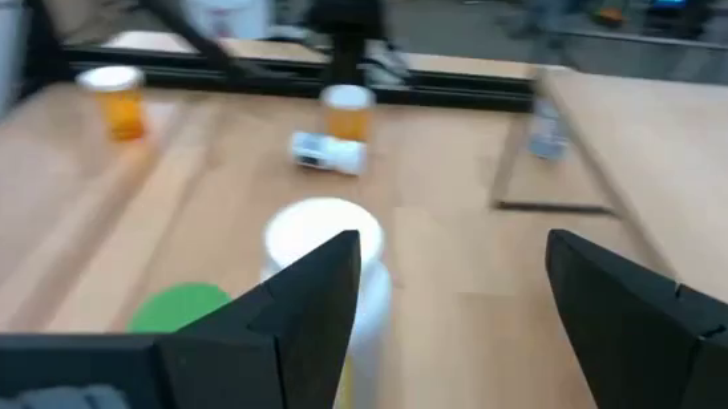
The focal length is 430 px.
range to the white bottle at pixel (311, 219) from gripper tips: 111 mm.
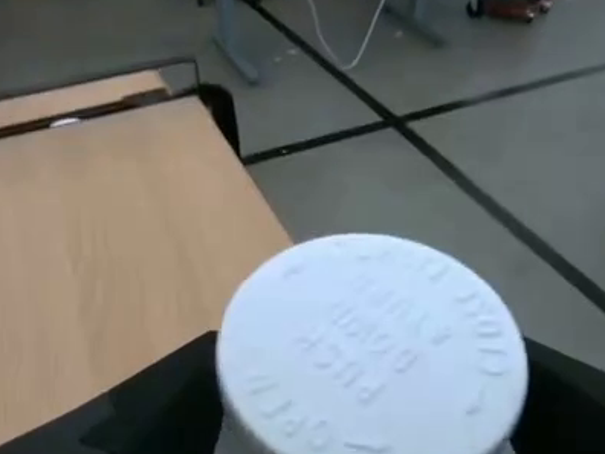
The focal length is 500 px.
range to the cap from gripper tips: 29 mm.
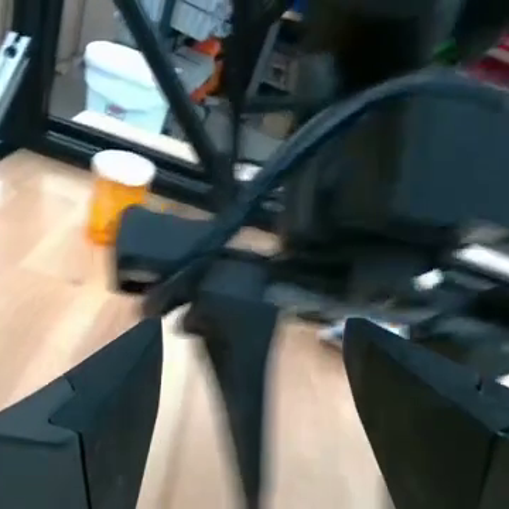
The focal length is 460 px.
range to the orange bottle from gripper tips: 259 mm.
